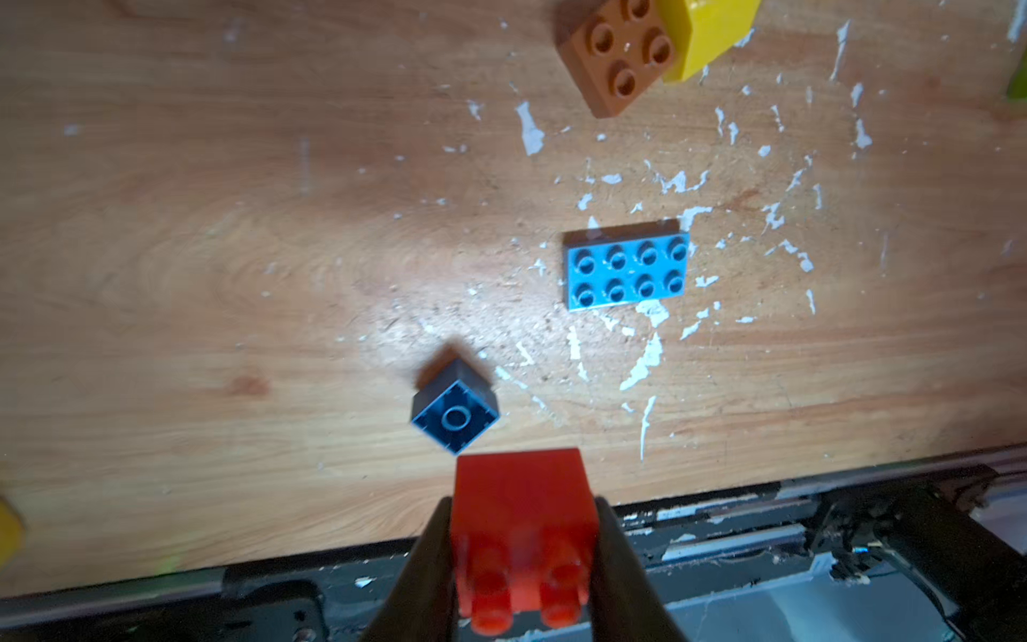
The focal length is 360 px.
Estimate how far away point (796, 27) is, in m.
0.160
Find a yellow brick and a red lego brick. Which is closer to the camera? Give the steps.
Yellow brick: pixel (707, 25), depth ~ 13.0 cm
Red lego brick: pixel (526, 518), depth ~ 7.8 cm
Depths: 7.8 < 13.0
Closer to the camera: red lego brick
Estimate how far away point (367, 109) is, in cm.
14.2
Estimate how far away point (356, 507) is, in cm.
21.6
